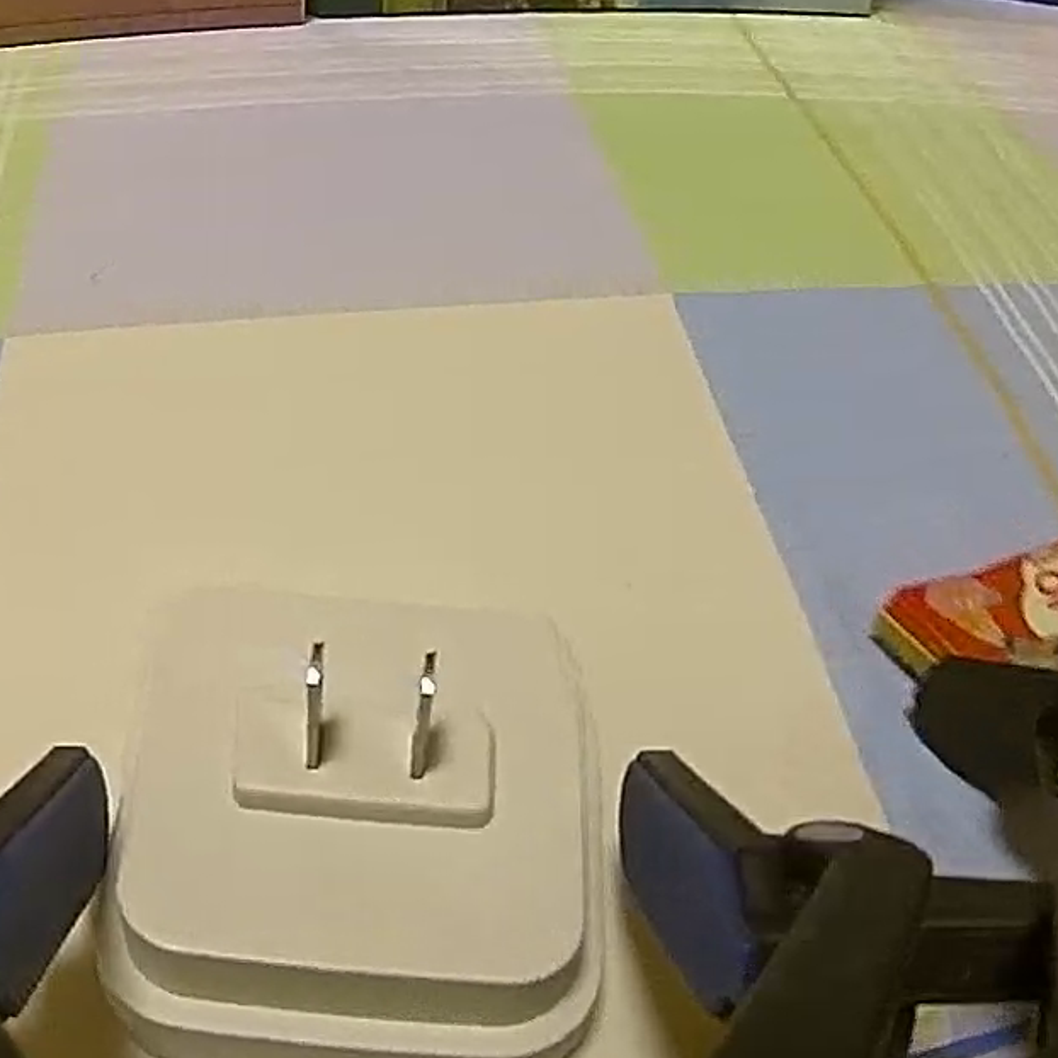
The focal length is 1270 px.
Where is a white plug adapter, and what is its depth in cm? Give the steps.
Location: (351, 851)
Endpoints: (122, 822), (601, 864)
Size in the image = sqrt((601 - 122)^2 + (864 - 822)^2) = 481 px
Physical size ≈ 5.6 cm
Distance from the camera = focal length * physical size / size in the image = 1270 * 5.6 / 481 = 14.8 cm
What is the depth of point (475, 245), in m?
0.284
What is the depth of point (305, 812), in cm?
14.2
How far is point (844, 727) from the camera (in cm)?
19.1
